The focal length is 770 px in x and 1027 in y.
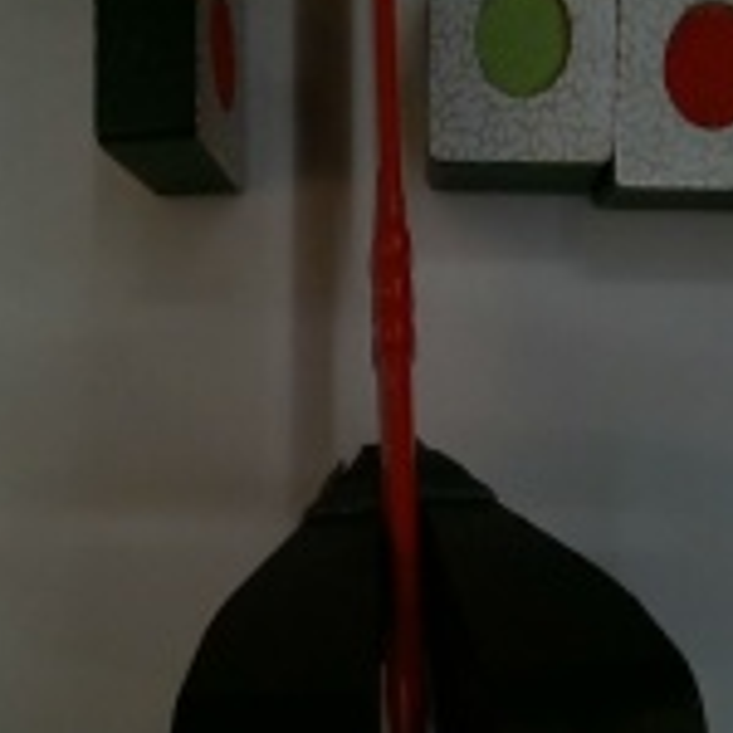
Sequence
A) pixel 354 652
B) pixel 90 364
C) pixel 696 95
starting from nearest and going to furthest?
pixel 354 652 → pixel 696 95 → pixel 90 364

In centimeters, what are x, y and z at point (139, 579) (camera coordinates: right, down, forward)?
(-5.5, 3.9, 18.4)

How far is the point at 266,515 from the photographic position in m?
0.18

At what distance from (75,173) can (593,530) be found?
142mm

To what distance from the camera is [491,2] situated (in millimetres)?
157

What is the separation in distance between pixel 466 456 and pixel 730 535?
6.1cm

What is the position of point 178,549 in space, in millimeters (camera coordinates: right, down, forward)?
(-46, 33, 184)

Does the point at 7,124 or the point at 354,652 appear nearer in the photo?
the point at 354,652

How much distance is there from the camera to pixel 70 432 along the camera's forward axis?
0.19 m

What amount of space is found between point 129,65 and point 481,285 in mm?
85

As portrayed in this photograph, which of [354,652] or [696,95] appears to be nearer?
[354,652]

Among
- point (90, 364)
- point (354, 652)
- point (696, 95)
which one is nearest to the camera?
point (354, 652)

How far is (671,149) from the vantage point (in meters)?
0.15

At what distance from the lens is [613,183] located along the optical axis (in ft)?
0.52

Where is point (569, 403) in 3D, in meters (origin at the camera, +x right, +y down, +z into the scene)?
(0.047, 0.006, 0.178)

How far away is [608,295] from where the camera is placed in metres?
0.18

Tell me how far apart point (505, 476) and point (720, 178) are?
6.6cm

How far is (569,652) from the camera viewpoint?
0.08 metres

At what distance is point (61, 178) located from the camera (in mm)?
192

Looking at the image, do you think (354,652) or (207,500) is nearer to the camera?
(354,652)

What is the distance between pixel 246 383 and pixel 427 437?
0.146 feet

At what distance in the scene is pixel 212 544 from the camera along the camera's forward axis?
18.3cm

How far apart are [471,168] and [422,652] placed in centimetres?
8.6
